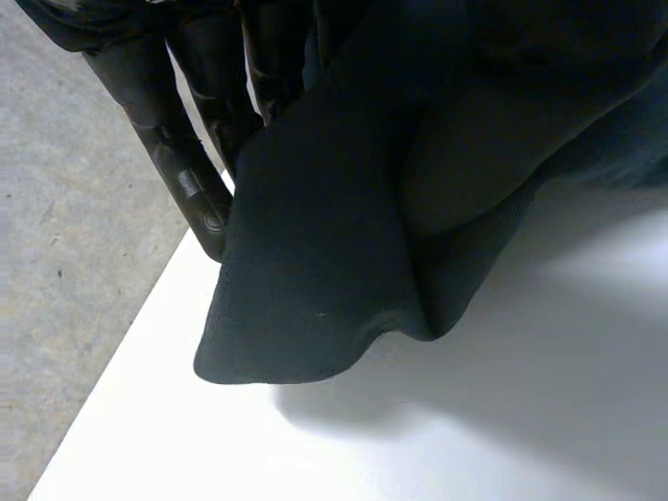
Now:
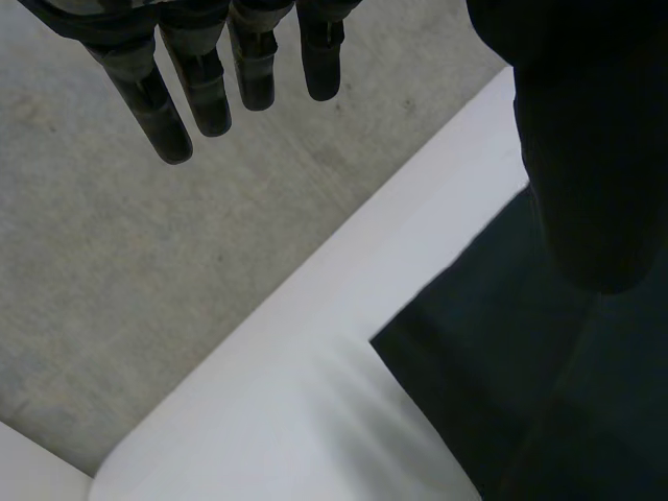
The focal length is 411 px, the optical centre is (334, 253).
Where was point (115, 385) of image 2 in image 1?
out of view
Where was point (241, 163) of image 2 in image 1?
[42, 140]
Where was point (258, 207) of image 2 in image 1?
[90, 193]
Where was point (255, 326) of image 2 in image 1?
[134, 343]
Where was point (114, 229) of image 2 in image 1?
out of view
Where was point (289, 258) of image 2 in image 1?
[157, 246]
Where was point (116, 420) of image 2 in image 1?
out of view
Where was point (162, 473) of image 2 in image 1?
out of view
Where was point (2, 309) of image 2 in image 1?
out of view
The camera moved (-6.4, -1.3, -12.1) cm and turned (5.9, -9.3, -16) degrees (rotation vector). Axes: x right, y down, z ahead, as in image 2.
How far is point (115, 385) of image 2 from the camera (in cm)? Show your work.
Same point in image 1: out of view, so can't triangulate
Depth ≈ 61.0 cm
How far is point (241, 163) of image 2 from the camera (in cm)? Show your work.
Same point in image 1: (42, 140)
Lens distortion: small
Corrected for the turn = (42, 140) rotated by (-5.9, 9.3, 16) degrees = (169, 133)
Parallax in x = 169 − 241 = -72 px
Pixels from centre = 169 − 334 = -165 px
Depth = (focal length × move right − pixels from centre × move ahead) ÷ parallax = (411 × (-6.4) − (-165) × (-12.1)) ÷ (-72) = (-2630.4 − 1996.5) ÷ (-72) = -4626.9 ÷ (-72) = 64.3 cm
